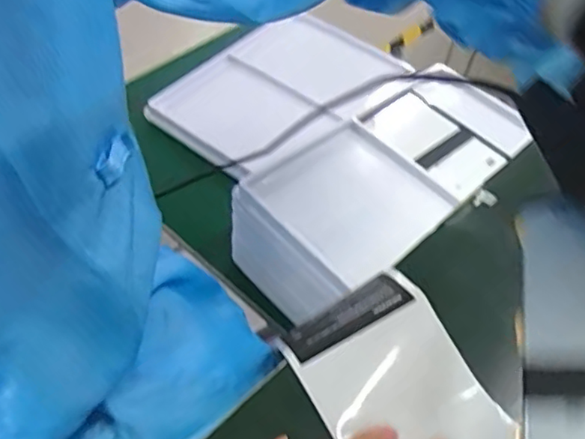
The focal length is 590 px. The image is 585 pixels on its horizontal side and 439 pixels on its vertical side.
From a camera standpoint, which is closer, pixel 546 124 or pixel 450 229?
pixel 546 124

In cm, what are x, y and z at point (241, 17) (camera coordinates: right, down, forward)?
(-2.8, -11.2, 32.6)

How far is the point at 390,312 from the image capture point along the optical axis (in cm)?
35.0

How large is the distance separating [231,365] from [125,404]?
84mm

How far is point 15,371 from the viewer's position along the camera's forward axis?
0.314 m

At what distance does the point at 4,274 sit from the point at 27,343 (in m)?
0.043

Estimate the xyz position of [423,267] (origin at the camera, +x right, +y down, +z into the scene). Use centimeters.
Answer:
(8.9, 3.2, 39.8)

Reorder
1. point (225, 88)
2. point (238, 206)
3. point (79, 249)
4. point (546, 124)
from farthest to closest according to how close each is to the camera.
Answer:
point (225, 88)
point (238, 206)
point (79, 249)
point (546, 124)

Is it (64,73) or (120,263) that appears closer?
(64,73)

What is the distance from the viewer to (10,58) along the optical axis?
246 millimetres

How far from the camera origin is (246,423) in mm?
316

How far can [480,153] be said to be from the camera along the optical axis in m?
0.633

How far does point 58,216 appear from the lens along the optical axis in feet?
0.959

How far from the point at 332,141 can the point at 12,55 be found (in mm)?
440

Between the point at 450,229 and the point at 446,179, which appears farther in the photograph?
the point at 446,179

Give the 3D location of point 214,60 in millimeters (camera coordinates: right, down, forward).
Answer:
(-113, -232, 859)

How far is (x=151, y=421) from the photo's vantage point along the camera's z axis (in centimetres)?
38.9

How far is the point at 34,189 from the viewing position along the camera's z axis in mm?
284

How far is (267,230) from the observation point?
56.1 cm

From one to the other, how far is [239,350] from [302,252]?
116mm

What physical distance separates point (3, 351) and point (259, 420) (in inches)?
5.50

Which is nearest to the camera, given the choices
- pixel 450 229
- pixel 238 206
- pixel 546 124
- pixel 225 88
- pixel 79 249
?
pixel 546 124

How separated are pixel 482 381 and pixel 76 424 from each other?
0.768ft
